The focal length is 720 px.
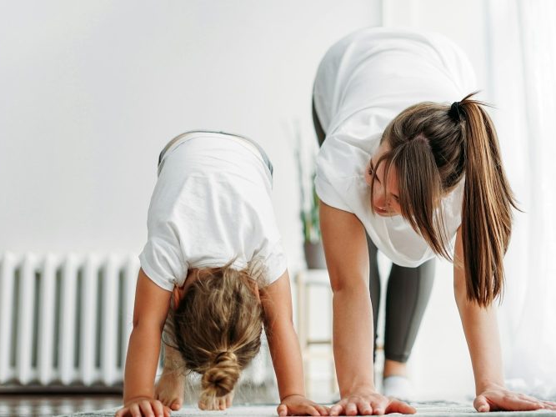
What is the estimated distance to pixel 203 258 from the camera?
4.03 feet

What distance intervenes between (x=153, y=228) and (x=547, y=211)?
1.27 metres

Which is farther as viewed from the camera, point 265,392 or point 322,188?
point 265,392

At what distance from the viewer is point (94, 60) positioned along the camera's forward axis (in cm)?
308

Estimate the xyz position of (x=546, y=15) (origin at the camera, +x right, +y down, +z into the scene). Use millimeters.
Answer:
(768, -552, 2033)

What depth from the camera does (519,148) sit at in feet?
7.92

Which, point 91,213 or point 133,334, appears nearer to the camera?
point 133,334

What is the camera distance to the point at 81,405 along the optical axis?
2.04m

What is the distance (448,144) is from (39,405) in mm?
1517

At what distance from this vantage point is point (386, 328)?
1669 mm

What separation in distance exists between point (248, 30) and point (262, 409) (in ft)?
6.49

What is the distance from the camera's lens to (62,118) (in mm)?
3039

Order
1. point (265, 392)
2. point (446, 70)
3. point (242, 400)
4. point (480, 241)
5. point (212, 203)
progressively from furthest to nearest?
point (265, 392), point (242, 400), point (446, 70), point (212, 203), point (480, 241)

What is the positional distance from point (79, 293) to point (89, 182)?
1.48ft

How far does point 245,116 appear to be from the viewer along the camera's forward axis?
3105mm

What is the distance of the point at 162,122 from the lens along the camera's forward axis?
10.1 ft

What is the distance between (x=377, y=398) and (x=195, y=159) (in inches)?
24.8

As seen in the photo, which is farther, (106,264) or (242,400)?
(106,264)

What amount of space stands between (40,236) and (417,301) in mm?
1837

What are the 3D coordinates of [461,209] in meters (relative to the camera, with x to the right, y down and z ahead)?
(0.30, 0.00, 1.15)

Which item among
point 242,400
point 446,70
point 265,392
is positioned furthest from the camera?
point 265,392

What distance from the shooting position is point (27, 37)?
121 inches

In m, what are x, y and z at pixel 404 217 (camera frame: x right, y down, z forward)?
(0.19, 0.01, 1.06)
